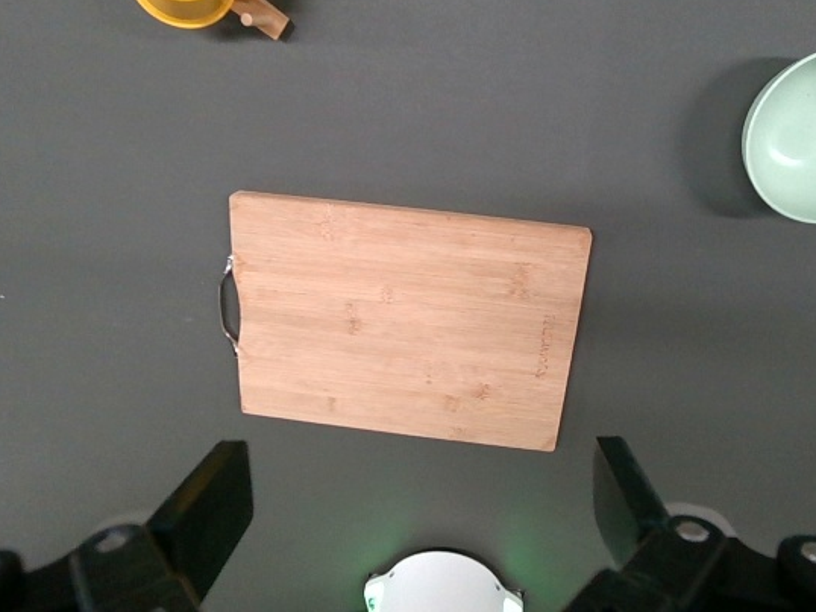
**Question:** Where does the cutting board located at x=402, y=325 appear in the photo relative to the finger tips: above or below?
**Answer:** above

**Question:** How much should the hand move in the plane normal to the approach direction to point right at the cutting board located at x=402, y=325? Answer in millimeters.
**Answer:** 47 mm to the left, 43 mm down

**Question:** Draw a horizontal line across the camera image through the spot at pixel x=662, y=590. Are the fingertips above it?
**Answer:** yes

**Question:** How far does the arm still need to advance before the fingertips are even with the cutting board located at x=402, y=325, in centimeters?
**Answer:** 40.3 cm

